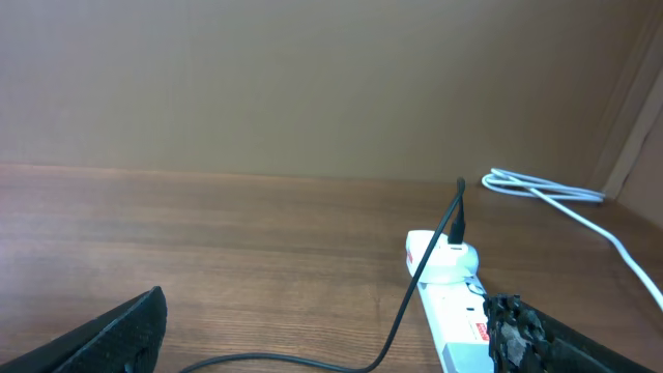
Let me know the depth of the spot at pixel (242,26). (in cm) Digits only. 54.1
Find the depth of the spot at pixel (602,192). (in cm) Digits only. 66.2
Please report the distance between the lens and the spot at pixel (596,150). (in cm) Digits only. 63.6
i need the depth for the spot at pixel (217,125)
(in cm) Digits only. 60.8
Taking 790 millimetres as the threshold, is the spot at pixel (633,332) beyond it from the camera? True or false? false
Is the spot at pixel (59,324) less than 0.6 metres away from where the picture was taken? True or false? true
